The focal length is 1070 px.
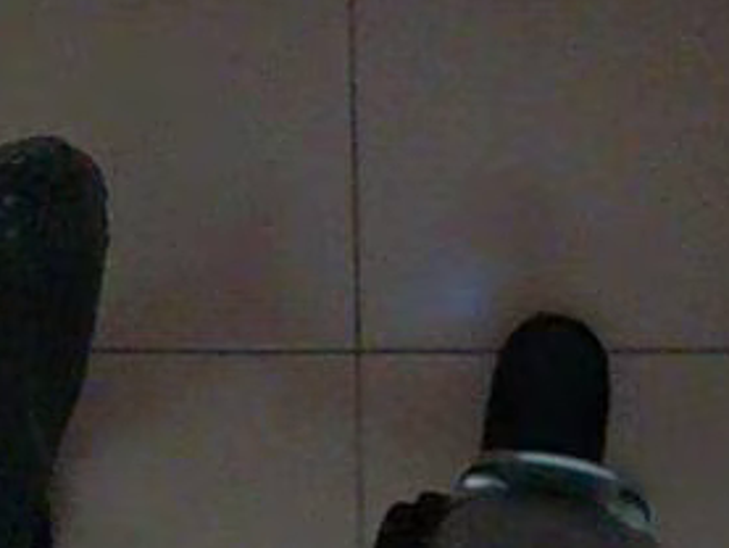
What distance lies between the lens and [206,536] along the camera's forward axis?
68.5 centimetres

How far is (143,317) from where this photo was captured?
2.233 ft

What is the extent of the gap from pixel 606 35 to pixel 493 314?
0.180 m

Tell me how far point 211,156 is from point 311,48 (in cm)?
9.2

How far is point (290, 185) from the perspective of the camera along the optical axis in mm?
659

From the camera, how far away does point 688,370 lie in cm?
63.1

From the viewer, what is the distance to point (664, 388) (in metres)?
0.634

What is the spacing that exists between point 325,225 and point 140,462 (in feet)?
0.622

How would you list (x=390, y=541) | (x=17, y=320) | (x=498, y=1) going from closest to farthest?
(x=17, y=320) < (x=390, y=541) < (x=498, y=1)

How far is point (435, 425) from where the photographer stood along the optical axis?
0.658 m

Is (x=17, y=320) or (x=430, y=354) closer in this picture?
(x=17, y=320)

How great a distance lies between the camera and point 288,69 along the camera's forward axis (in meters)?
0.652

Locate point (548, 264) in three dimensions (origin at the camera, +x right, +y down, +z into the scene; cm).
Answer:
(11.0, -0.6, 63.9)

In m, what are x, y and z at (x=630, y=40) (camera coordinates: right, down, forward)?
(0.158, -0.138, 0.618)

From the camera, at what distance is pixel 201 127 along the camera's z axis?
26.13 inches

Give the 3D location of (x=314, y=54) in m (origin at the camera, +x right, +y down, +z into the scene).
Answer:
(-0.031, -0.136, 0.649)

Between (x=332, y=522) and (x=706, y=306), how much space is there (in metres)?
0.260

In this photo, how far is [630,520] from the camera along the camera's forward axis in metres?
0.299

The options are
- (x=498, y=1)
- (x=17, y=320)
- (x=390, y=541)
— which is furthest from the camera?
(x=498, y=1)

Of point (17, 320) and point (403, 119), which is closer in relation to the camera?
point (17, 320)

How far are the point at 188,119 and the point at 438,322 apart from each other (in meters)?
0.200

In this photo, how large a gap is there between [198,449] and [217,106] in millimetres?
213

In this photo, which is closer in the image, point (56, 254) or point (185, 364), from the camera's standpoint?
point (56, 254)
